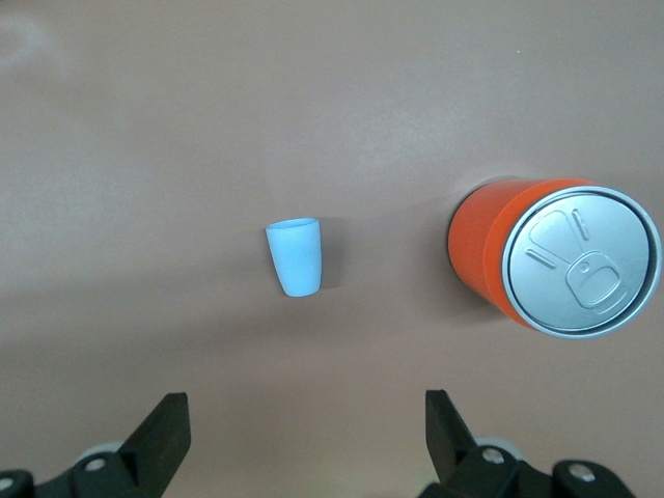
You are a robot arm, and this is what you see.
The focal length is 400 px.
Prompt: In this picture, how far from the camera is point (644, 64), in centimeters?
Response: Roughly 57 centimeters.

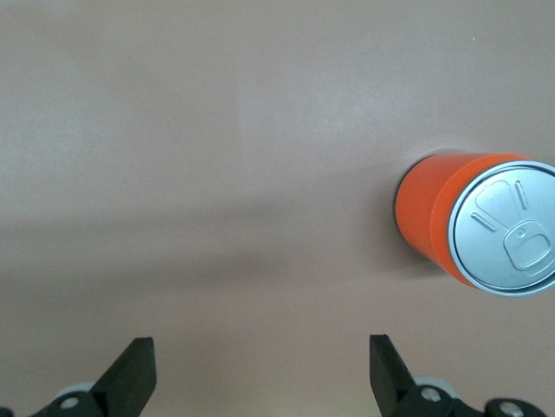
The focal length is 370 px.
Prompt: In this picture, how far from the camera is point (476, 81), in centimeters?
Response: Roughly 59 centimeters.

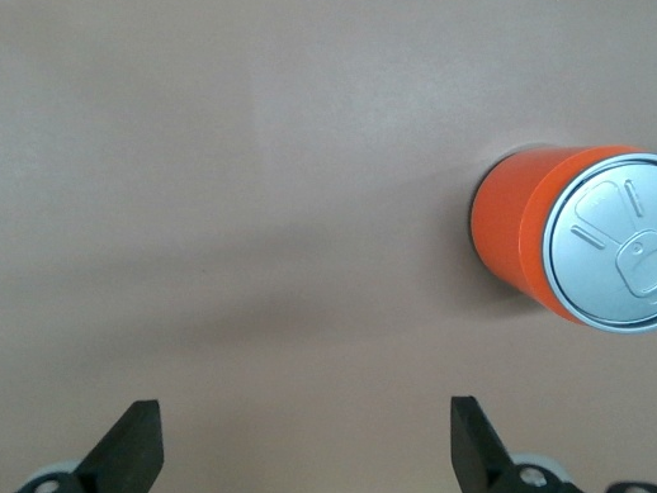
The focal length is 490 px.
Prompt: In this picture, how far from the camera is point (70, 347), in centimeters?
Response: Roughly 68 centimeters.

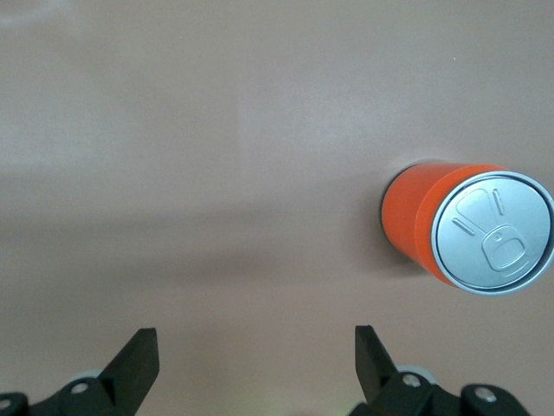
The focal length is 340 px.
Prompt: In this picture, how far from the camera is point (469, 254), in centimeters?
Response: Roughly 44 centimeters.

